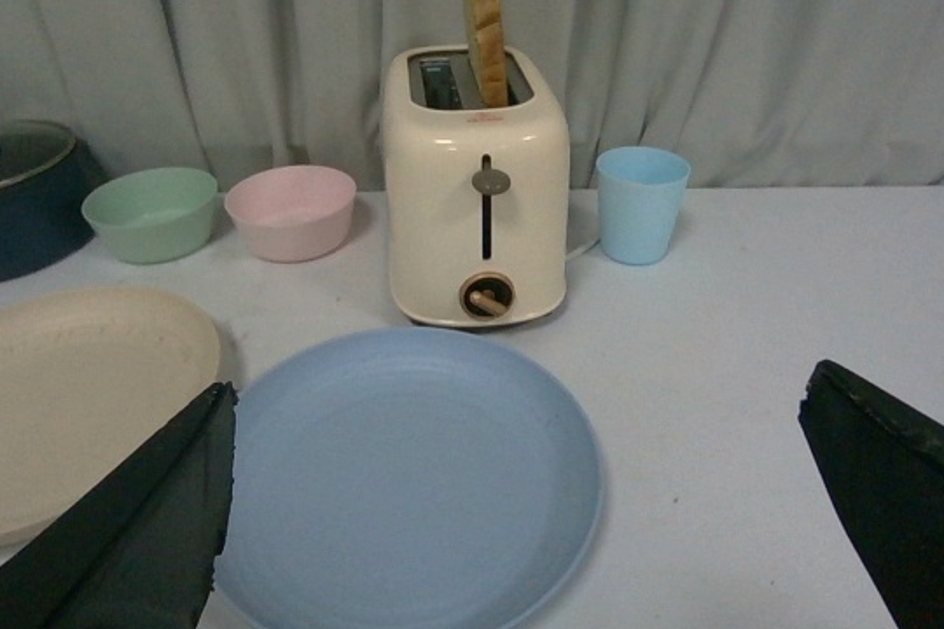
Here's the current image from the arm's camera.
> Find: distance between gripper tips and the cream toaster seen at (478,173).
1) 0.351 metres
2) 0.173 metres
1) 0.351 metres
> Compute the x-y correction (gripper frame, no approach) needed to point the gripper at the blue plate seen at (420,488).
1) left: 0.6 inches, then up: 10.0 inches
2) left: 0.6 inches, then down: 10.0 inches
2) left: 0.6 inches, then down: 10.0 inches
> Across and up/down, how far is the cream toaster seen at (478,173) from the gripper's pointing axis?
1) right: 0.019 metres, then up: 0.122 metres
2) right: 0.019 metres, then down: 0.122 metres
2) right: 0.019 metres, then down: 0.122 metres
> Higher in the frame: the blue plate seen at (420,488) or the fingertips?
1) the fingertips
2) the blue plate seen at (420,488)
1) the fingertips
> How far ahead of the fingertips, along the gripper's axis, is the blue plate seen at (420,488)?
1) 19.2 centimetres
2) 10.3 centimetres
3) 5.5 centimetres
1) 19.2 centimetres
